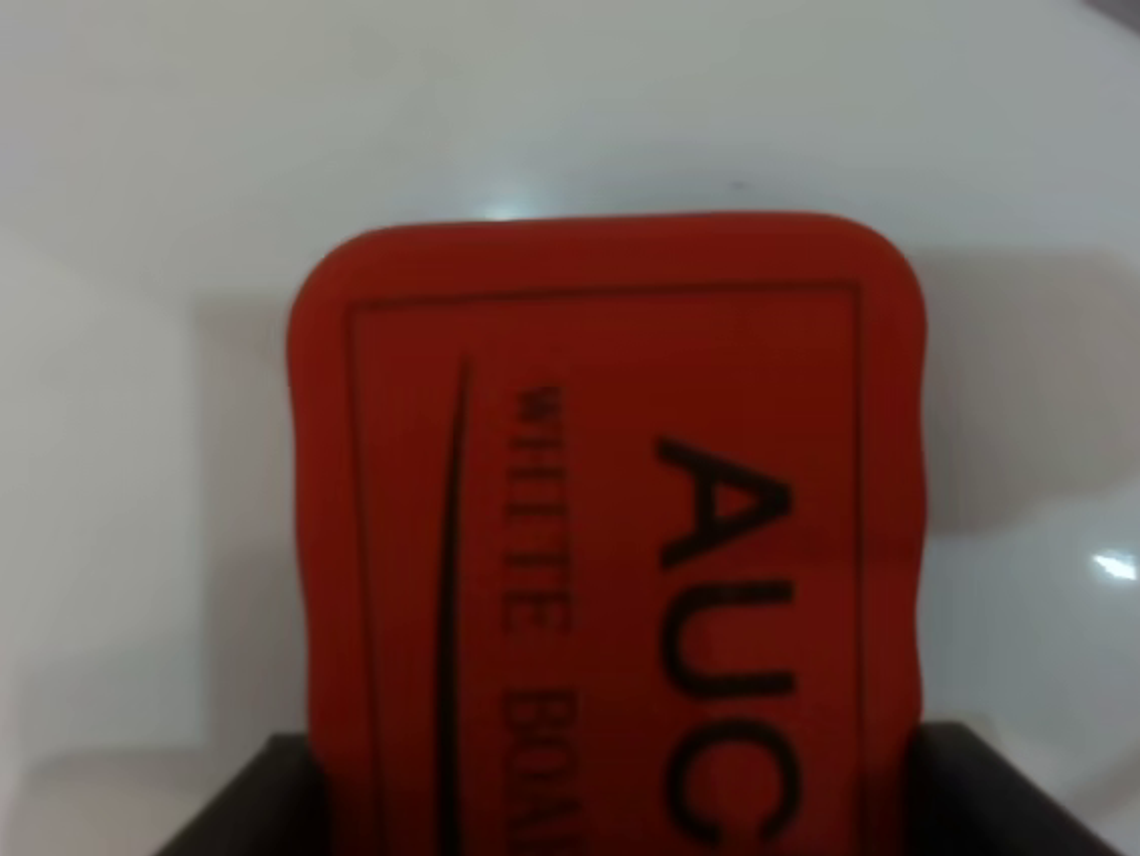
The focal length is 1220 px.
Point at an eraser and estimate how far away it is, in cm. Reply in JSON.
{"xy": [603, 506], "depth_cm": 10.8}
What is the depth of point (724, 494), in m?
0.109
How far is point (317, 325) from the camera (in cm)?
10.5
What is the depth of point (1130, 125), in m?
0.125
